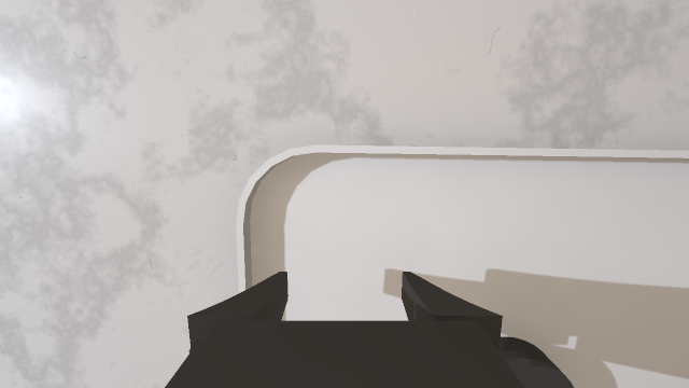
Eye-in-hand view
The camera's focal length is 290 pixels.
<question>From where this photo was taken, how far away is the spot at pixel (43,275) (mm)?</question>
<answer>approx. 181 mm</answer>
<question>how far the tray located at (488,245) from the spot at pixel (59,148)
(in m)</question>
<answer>approx. 0.258 m</answer>
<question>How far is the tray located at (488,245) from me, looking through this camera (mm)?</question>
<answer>approx. 171 mm</answer>
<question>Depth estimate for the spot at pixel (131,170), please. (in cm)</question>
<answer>approx. 17.1 cm</answer>
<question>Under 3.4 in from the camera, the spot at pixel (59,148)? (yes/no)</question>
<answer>no</answer>
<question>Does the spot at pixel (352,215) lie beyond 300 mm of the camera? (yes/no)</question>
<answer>no</answer>
